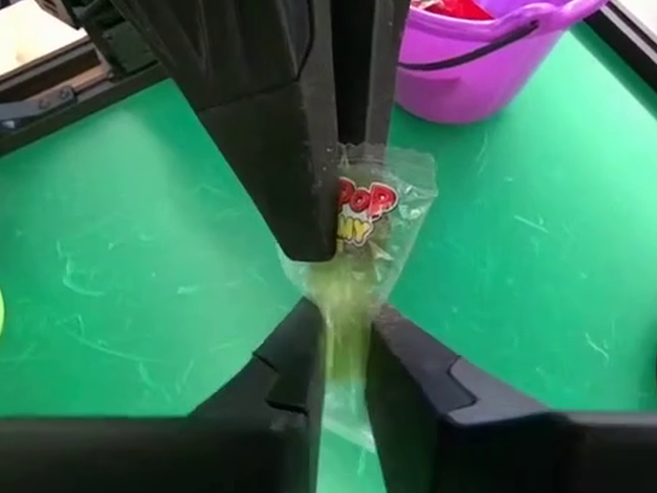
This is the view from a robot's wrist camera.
**Question:** Of the spot at x=33, y=85 and the purple bucket at pixel x=478, y=49, which sits deeper in the scene?
**Answer:** The spot at x=33, y=85

**Question:** How much distance separates the camera from the spot at x=237, y=323? A rough figure will do.
**Answer:** About 13 in

**Question:** i need the depth for the spot at x=239, y=242
A rough figure will do.
**Answer:** About 14 in

**Question:** the depth at the spot at x=510, y=182? A rough figure will do.
**Answer:** About 14 in

**Question:** So how far is the spot at x=510, y=182 from the purple bucket at pixel x=478, y=49? A rough figure will do.
**Answer:** About 5 in

**Question:** Not the pixel distance, the real one: how far is the spot at x=561, y=284 from the spot at x=214, y=232? A rough figure will do.
**Answer:** About 10 in

**Question:** distance camera the spot at x=271, y=260
A rough figure will do.
**Answer:** About 14 in

**Question:** What's the distance from my viewpoint to the spot at x=214, y=232? A rough figure will do.
**Answer:** About 14 in

